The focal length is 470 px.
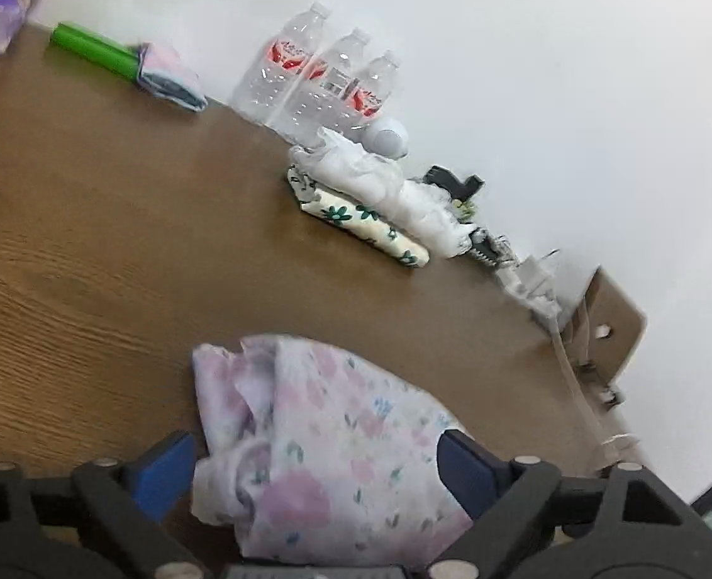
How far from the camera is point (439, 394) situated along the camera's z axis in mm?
391

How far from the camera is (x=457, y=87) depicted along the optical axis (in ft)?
2.627

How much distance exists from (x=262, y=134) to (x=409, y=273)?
0.312m

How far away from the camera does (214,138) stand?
53.8cm

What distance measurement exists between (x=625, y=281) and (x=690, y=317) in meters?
0.241

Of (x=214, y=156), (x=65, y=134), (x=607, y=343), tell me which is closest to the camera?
(x=65, y=134)

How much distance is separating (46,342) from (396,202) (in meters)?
0.431

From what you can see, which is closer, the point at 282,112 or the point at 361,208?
the point at 361,208

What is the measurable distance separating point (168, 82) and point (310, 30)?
0.258 meters

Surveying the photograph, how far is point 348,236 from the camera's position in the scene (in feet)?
1.811

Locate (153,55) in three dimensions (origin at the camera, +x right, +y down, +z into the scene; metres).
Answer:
(-0.260, -0.315, 0.525)

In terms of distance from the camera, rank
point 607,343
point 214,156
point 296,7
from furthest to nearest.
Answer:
point 607,343
point 296,7
point 214,156

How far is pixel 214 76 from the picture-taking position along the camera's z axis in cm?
68.5

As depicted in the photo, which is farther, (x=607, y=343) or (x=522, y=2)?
(x=607, y=343)

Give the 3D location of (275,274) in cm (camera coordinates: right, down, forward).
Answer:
(-6.3, -1.2, 36.7)

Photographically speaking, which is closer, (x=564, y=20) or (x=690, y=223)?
(x=564, y=20)

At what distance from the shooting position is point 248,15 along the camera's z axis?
2.108ft

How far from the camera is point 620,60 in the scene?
0.820 metres

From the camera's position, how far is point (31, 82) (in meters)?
0.359

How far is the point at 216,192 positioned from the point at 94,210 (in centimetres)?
15.3

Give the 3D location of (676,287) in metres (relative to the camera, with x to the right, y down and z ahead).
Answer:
(0.946, -0.022, 1.152)

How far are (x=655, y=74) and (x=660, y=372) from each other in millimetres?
807

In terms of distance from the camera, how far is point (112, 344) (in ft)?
0.676
